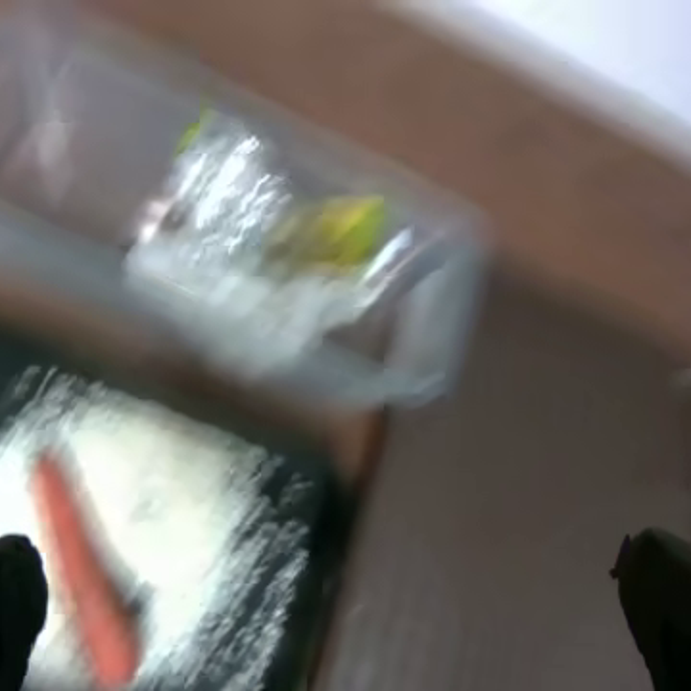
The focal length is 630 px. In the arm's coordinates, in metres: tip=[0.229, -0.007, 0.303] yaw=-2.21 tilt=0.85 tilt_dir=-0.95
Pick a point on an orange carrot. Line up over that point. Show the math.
Orange carrot: pixel (102, 617)
Where the gripper would land: (150, 563)
Gap right in the image ≈ -0.024 m
Gap up in the image ≈ -0.028 m
Image right, in the arm's axes = (cos(yaw), sin(yaw)) = (cos(-2.21), sin(-2.21)) = (-0.597, -0.803)
Image up, in the arm's axes = (-sin(yaw), cos(yaw)) = (0.803, -0.597)
Move = gap right × image right + gap up × image up = -0.024 × (-0.597, -0.803) + (-0.028) × (0.803, -0.597) = (-0.008, 0.036) m
Target = tip + move = (0.229, -0.007) + (-0.008, 0.036) = (0.221, 0.029) m
Length of the move = √((-0.008)² + 0.036²) = 0.037 m
Lined up before moving (within 0.02 m)? 0.037 ≥ 0.02, so no
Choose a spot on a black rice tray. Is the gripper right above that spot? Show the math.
Black rice tray: pixel (210, 492)
Where the gripper would land: (150, 563)
Gap right in the image ≈ 0.032 m
Gap up in the image ≈ 0.042 m
Image right, in the arm's axes = (cos(yaw), sin(yaw)) = (cos(-2.21), sin(-2.21)) = (-0.597, -0.803)
Image up, in the arm's axes = (-sin(yaw), cos(yaw)) = (0.803, -0.597)
Move = gap right × image right + gap up × image up = 0.032 × (-0.597, -0.803) + 0.042 × (0.803, -0.597) = (0.015, -0.051) m
Target = tip + move = (0.229, -0.007) + (0.015, -0.051) = (0.244, -0.058) m
Length of the move = √(0.015² + (-0.051)²) = 0.053 m
Lined up (within 0.02 m)? 0.053 ≥ 0.02, so no
